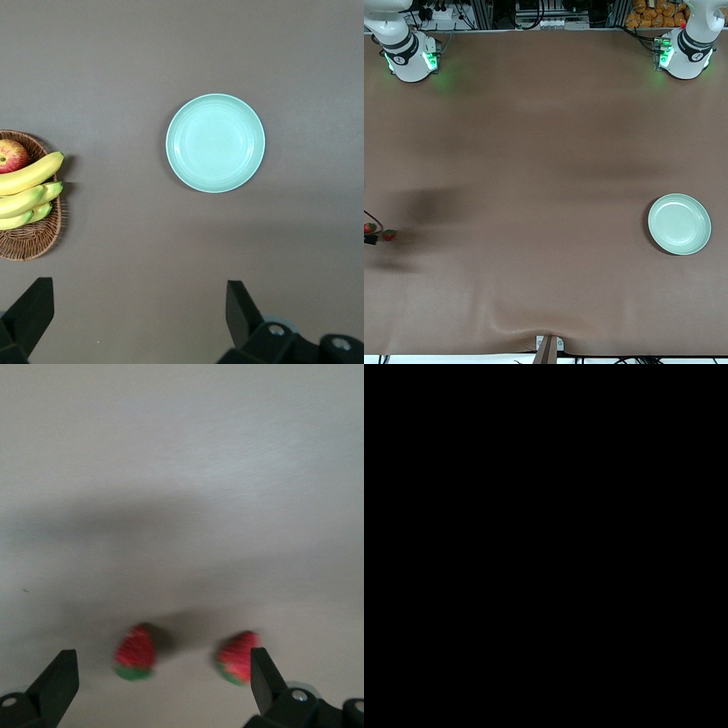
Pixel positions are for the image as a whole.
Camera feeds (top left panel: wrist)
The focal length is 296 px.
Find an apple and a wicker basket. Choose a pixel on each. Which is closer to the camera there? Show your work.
Apple: pixel (7, 156), depth ≈ 57.0 cm
Wicker basket: pixel (20, 236), depth ≈ 65.4 cm
Depths: 57.0 < 65.4
Closer to the camera: apple
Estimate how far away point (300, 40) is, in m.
0.587
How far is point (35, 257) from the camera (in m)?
0.667
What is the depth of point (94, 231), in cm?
65.3
